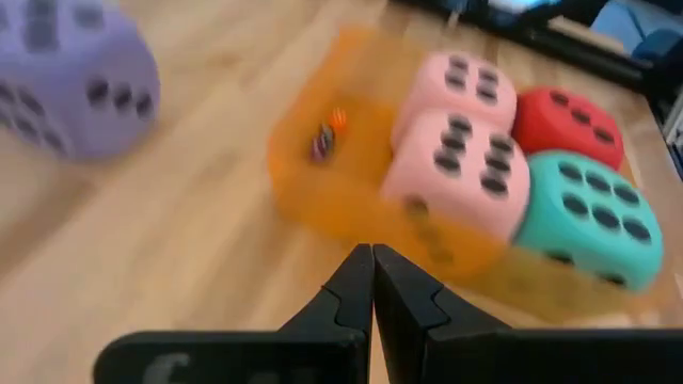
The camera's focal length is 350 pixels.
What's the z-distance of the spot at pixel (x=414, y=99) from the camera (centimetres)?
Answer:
26
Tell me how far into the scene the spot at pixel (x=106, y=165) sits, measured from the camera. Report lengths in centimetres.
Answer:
24
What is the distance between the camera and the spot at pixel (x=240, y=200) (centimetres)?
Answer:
25
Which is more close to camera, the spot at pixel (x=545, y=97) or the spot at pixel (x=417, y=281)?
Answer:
spot at pixel (x=417, y=281)
